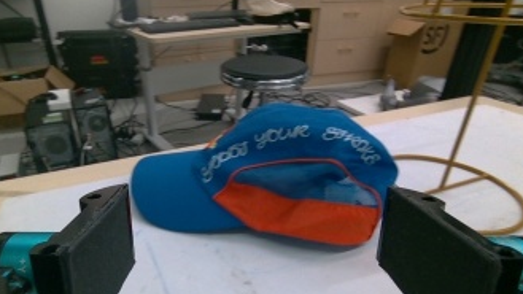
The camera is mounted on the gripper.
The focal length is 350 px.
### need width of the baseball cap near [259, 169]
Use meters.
0.120

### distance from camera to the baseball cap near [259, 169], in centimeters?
31.5

